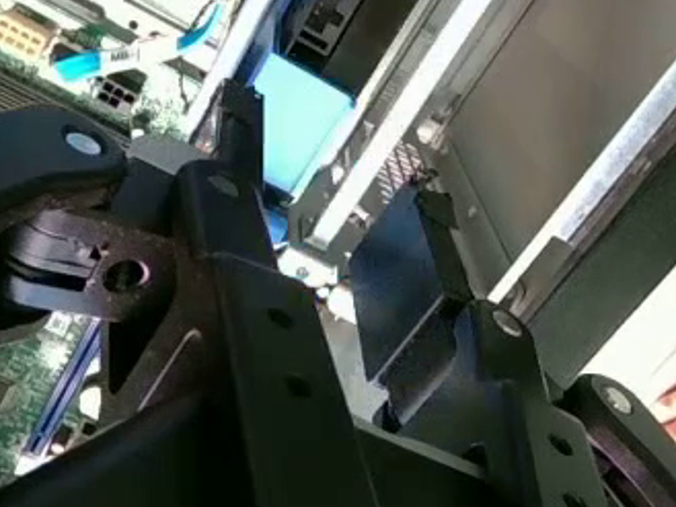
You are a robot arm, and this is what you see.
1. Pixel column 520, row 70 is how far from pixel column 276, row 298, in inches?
About 8.9 in, straight-line.
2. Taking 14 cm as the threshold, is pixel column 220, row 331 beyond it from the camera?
no
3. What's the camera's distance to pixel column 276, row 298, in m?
I'd estimate 0.092 m.
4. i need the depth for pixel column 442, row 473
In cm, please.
That's 9.1 cm.
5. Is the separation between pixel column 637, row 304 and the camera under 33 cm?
yes
